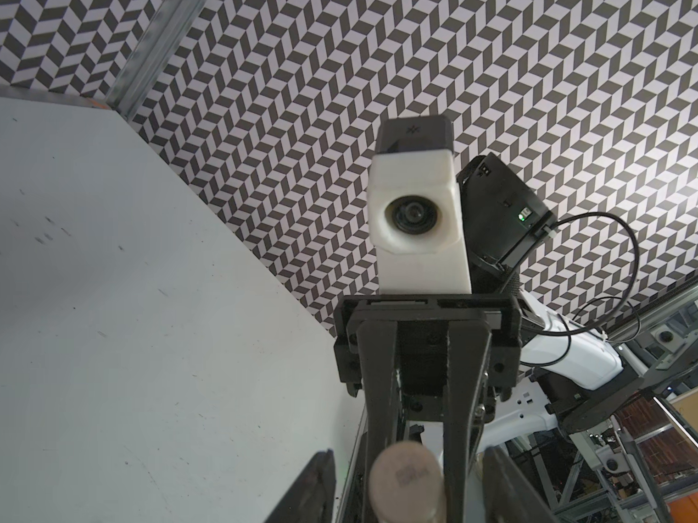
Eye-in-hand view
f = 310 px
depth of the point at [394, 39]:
56.5 cm.
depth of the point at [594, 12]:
47.8 cm.
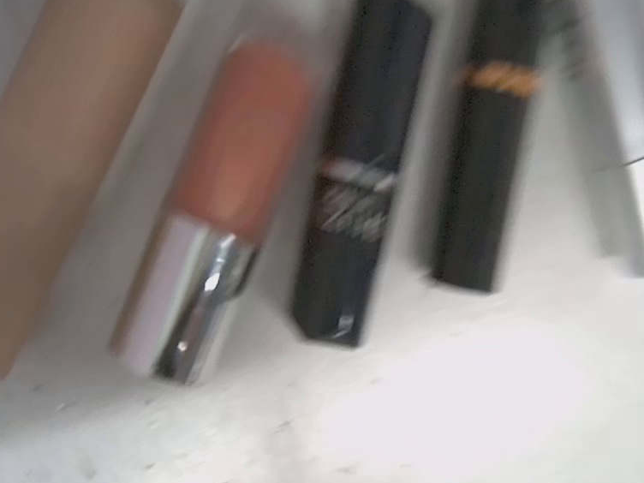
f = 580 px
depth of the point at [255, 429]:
15.2 cm.
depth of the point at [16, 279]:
12.5 cm.
